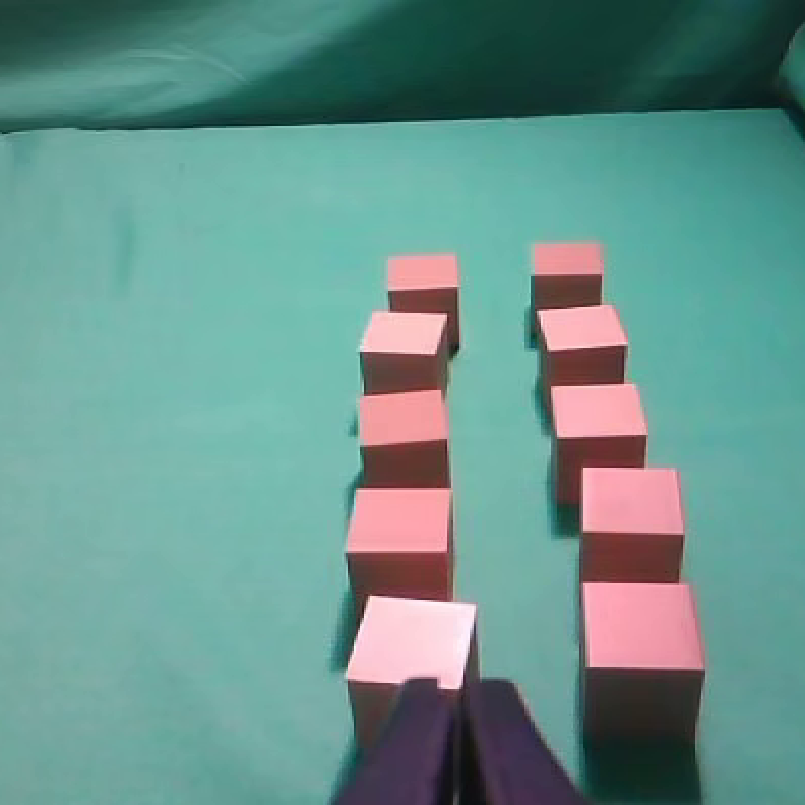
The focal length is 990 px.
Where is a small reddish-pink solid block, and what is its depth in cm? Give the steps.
Location: (645, 661)
Edges: (644, 584), (644, 736)
Apparent span = 736 − 584 = 152 px
True span ≈ 3.8 cm
Distance from the camera = focal length × true span ÷ apparent span = 990 × 3.8 ÷ 152 = 24.8 cm
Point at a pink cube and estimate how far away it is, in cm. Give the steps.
Location: (631, 509)
Edges: (582, 525), (684, 525)
Apparent span = 684 − 582 = 102 px
True span ≈ 2.8 cm
Distance from the camera = focal length × true span ÷ apparent span = 990 × 2.8 ÷ 102 = 27.2 cm
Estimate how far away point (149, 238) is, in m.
0.500
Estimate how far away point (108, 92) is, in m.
0.646
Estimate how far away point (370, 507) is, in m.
0.286
